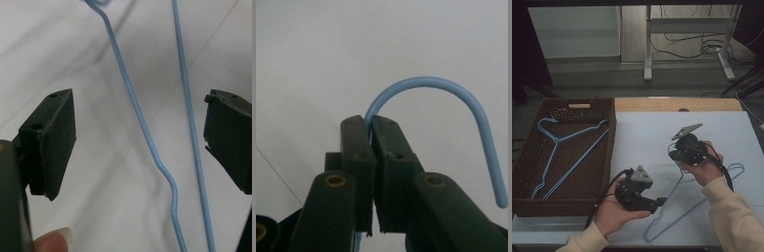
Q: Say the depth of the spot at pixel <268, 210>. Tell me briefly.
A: 16.2 cm, roughly.
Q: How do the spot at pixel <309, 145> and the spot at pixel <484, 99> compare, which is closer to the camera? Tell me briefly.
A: The spot at pixel <309, 145> is nearer the lens.
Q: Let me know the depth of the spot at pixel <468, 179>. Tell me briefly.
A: 19.3 cm or so.
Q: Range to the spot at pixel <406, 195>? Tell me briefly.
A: 7.8 cm from the camera.
